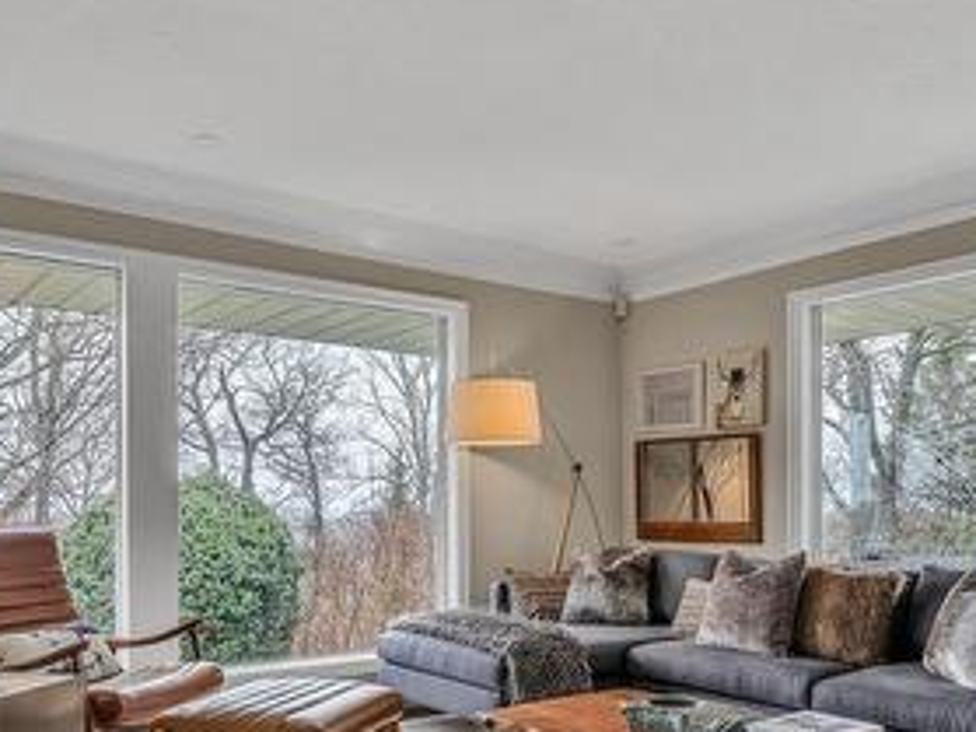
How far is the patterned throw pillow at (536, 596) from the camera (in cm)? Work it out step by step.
Edge pixels: (502, 584), (569, 584)
True size: about 33.6 cm
Apparent size = 569 - 502 = 67 px
Focal length: about 950 px
Depth = focal length * true size / apparent size = 950 * 33.6 / 67 = 476.4 cm
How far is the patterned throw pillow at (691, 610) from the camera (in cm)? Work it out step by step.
Edge pixels: (699, 578), (682, 636)
True size: about 28.6 cm
Apparent size = sqrt((699 - 682)^2 + (636 - 578)^2) = 60 px
Depth = focal length * true size / apparent size = 950 * 28.6 / 60 = 452.8 cm
